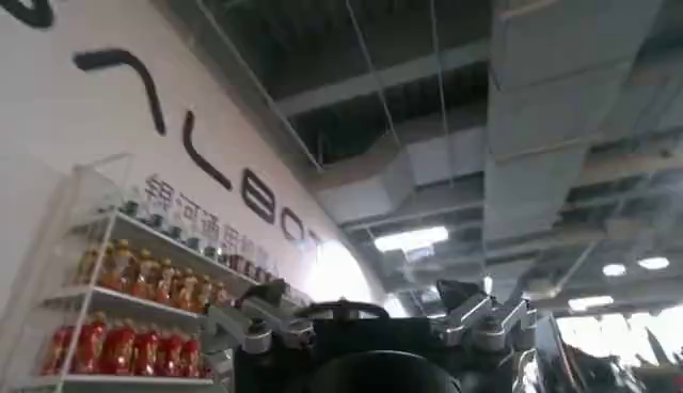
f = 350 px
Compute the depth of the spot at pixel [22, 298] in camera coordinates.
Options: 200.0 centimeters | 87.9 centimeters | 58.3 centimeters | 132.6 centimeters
58.3 centimeters
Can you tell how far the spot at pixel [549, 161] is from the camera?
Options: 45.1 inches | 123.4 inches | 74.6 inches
74.6 inches
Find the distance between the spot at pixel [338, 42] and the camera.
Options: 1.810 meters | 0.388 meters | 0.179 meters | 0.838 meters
1.810 meters
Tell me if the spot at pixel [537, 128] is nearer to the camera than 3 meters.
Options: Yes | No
Yes
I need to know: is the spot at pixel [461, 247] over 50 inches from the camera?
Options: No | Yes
Yes
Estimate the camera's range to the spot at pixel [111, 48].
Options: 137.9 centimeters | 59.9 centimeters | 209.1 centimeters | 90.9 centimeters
90.9 centimeters
